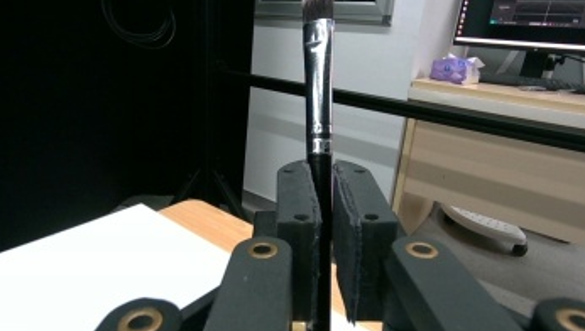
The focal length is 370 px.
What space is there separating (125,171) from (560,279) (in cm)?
177.2

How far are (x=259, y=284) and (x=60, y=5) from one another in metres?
1.278

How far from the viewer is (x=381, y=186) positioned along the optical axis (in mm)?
1432

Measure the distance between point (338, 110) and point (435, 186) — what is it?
0.464 meters

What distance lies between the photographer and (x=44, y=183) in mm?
1124

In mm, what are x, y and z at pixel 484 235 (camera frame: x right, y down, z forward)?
(935, 343, 1783)

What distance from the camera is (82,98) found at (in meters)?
1.149

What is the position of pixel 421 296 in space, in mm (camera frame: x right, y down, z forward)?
(20, 21, 58)

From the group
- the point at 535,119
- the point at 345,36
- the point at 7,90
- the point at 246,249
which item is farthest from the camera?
the point at 345,36

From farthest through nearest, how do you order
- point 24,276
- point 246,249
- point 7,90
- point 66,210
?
point 66,210 > point 7,90 > point 24,276 > point 246,249

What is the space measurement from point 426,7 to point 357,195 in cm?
128.4

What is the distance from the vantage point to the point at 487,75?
138.2 centimetres

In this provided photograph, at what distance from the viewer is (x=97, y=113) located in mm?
1199

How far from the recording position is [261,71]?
159.9 cm

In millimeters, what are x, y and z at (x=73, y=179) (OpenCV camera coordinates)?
(-717, 47, 1192)

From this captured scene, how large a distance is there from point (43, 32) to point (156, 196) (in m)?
0.686

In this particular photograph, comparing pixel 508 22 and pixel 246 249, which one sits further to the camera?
pixel 508 22

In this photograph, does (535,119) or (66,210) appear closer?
(535,119)

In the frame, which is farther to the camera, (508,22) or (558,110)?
(508,22)

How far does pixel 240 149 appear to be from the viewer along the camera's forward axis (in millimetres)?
1655

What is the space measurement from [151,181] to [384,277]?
4.834ft

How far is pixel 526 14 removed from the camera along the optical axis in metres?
1.345

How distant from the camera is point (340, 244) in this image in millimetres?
87
